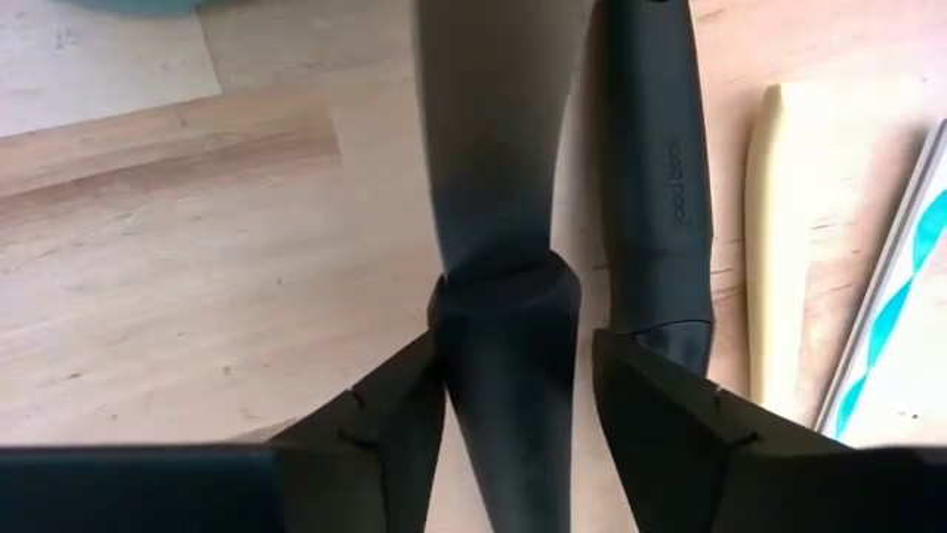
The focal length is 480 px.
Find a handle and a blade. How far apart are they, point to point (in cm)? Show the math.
Handle: pixel (656, 185), depth ≈ 12.4 cm
Blade: pixel (494, 205), depth ≈ 8.7 cm
Offset across the image ≈ 4.4 cm
Depth offset = 12.4 - 8.7 = 3.7 cm
Distance = √(offset across the image² + depth offset²) = √(4.4² + 3.7²) = 5.7 cm
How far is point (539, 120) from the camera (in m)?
0.083
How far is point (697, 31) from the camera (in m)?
0.140
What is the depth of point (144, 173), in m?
0.123
